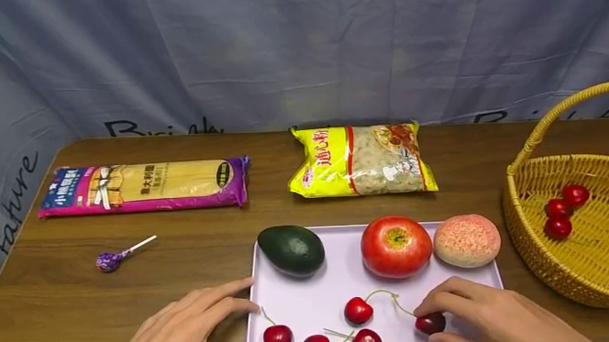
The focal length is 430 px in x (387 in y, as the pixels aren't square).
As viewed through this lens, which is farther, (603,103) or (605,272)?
(603,103)

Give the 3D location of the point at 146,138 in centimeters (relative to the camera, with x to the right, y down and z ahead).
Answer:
(-26.1, -5.8, 73.8)

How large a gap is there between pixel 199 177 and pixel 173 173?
43 mm

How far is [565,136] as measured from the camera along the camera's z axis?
0.735 m

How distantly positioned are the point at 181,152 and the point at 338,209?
10.65 inches

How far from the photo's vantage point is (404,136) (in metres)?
0.636

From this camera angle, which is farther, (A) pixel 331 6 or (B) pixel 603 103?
(B) pixel 603 103

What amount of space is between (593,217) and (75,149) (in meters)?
0.788

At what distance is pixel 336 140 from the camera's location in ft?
2.059

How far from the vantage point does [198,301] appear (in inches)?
18.45

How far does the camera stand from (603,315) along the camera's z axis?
0.476 metres

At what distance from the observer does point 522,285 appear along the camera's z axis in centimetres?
49.4

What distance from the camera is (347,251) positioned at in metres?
0.554

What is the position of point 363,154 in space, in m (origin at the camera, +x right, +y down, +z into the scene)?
(0.086, -0.025, 0.619)

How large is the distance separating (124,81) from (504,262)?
0.578 m

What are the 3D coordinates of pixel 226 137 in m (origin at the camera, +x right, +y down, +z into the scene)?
(-0.126, -0.060, 0.720)

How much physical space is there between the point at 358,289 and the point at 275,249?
0.117 metres

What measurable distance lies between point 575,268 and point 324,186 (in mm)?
340

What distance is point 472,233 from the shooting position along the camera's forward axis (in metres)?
0.482

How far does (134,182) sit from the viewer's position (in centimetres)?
63.5
